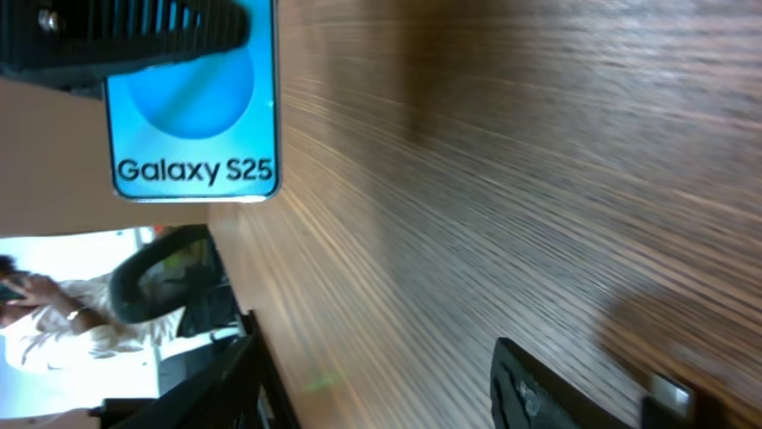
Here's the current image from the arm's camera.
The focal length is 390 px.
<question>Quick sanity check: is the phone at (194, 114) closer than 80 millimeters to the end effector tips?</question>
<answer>No</answer>
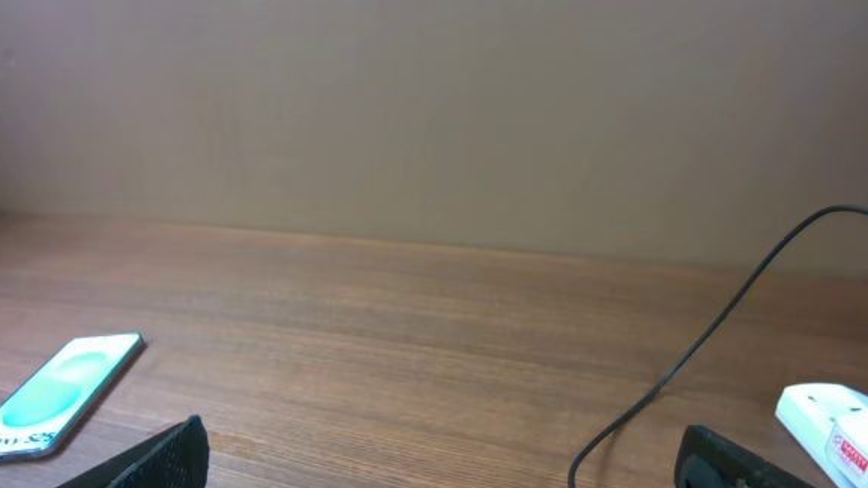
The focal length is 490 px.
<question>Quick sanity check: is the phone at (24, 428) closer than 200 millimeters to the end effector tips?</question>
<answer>No</answer>
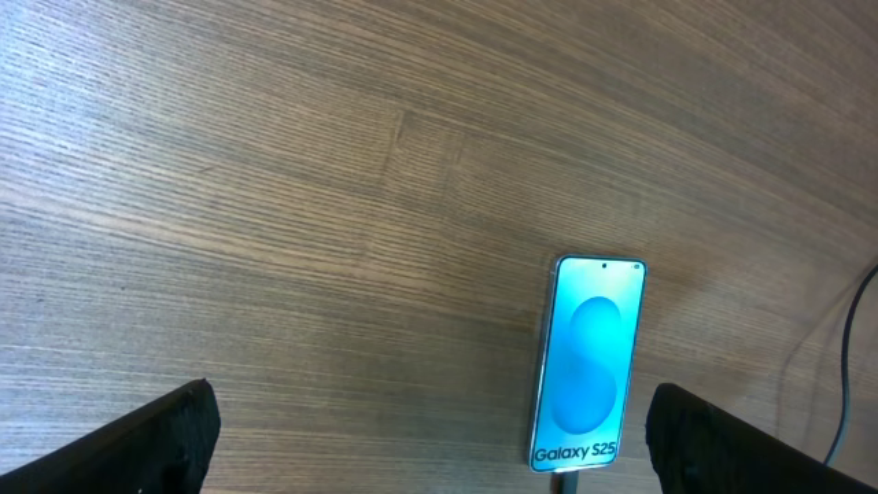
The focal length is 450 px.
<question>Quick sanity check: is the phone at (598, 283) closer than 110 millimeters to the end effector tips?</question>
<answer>No</answer>
